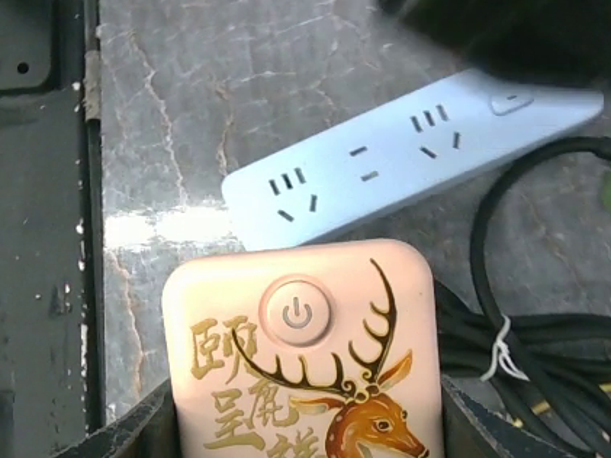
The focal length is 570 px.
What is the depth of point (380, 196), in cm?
25.5
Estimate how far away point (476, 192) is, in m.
0.280
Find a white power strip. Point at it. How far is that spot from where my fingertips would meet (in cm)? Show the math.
Where the fingertips would meet: at (315, 390), depth ≈ 14.9 cm
White power strip: at (401, 148), depth ≈ 25.6 cm
Forward = object depth − fingertip depth = 25.6 − 14.9 = 10.7 cm
Right of the fingertips ≈ 3.7 cm
Down from the fingertips ≈ -9.4 cm
Total distance = √(forward² + right² + down²) = √(10.7² + 3.7² + (-9.4)²) = 14.7 cm
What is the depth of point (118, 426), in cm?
10.7
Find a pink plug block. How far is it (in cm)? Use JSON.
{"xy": [304, 379], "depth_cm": 11.9}
